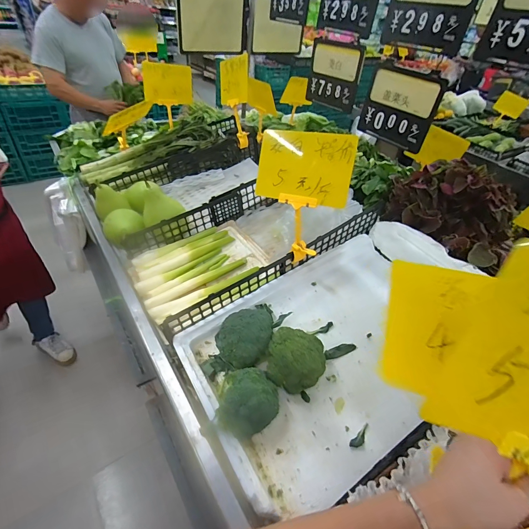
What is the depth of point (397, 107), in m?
0.910
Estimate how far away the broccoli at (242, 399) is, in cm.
53.9
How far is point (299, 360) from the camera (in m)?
0.534
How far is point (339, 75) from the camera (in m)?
1.071
